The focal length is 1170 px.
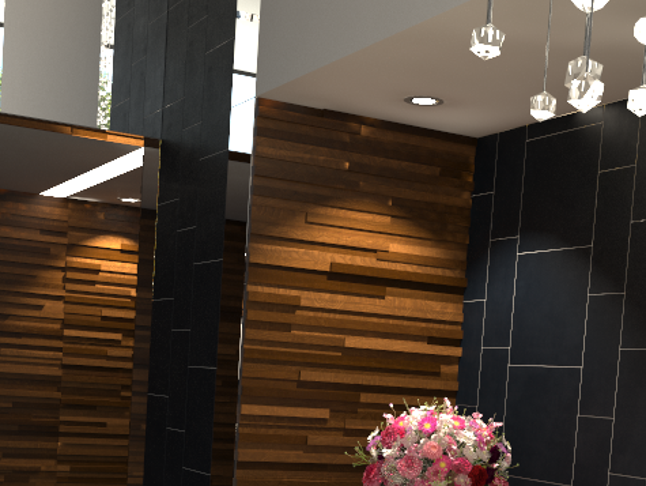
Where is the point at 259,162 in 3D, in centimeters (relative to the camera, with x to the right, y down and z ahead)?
(-31, -38, 596)

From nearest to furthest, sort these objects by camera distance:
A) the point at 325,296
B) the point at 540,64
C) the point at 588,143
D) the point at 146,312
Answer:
the point at 540,64, the point at 588,143, the point at 325,296, the point at 146,312

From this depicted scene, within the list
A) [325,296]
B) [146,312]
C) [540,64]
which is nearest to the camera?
[540,64]

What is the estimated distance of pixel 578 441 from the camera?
5434mm

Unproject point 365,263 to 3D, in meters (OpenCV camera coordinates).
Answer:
(0.22, 0.11, 6.19)

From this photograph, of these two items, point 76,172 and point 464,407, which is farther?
point 76,172

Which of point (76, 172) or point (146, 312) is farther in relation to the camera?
point (76, 172)

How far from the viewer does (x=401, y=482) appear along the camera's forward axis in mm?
5227

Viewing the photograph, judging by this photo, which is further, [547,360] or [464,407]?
[464,407]

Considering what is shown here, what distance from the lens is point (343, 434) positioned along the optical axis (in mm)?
6060

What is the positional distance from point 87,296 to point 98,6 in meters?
3.38

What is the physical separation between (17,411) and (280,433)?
432 centimetres

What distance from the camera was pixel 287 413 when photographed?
591 centimetres

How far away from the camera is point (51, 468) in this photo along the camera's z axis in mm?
9604

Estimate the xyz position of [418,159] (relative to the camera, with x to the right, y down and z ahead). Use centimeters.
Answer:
(50, -42, 637)

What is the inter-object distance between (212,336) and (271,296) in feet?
1.58

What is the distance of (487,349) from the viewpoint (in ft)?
20.3

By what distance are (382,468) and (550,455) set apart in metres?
0.88

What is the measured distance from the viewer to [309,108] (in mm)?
6106

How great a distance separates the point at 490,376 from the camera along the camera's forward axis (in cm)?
614

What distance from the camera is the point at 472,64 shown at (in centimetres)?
515

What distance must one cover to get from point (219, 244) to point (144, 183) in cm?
135

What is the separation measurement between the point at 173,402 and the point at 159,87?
6.14 ft
